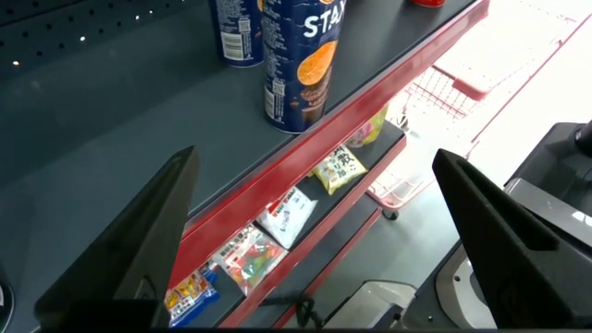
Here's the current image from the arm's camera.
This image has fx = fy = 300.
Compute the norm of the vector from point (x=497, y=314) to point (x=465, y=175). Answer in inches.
1.8 in.
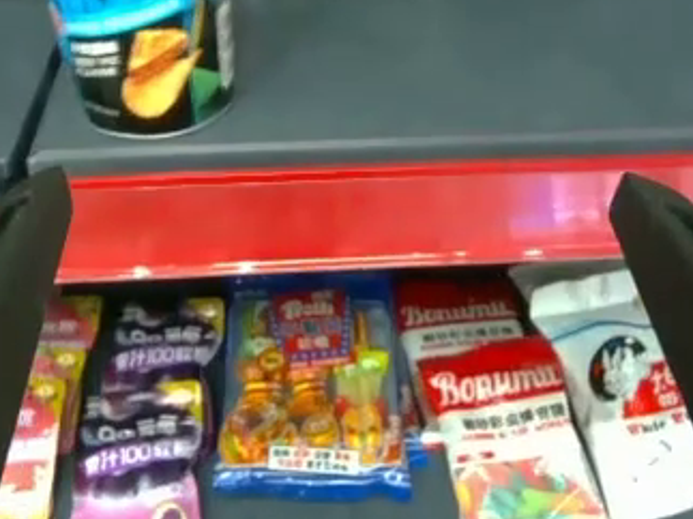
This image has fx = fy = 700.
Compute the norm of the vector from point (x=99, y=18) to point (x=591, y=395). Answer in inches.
21.5 in.
